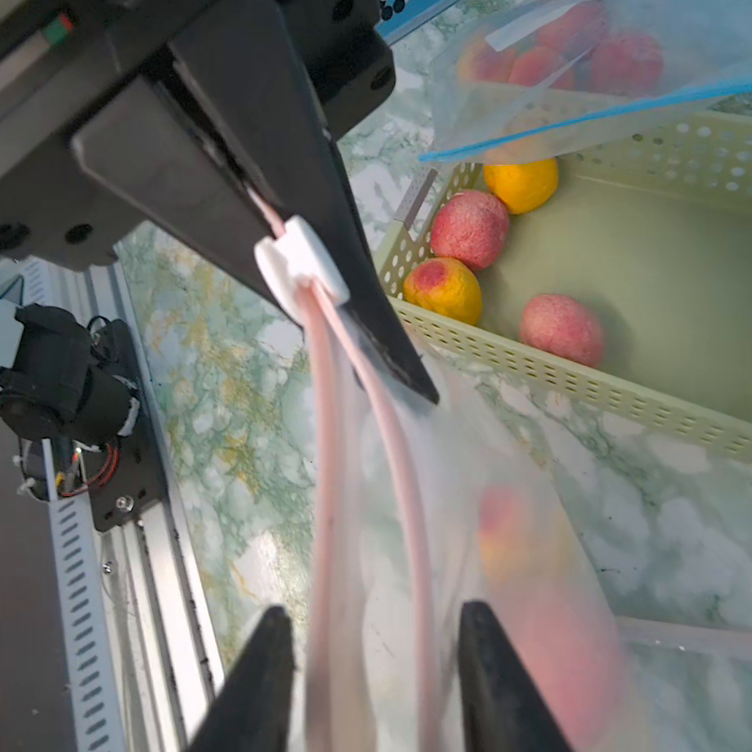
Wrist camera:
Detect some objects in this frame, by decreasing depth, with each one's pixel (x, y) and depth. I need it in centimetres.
- yellow orange fruit: [523, 188]; 46.7 cm
- red peach: [472, 228]; 45.5 cm
- yellow orange fruit: [444, 286]; 43.4 cm
- red peach: [559, 325]; 39.1 cm

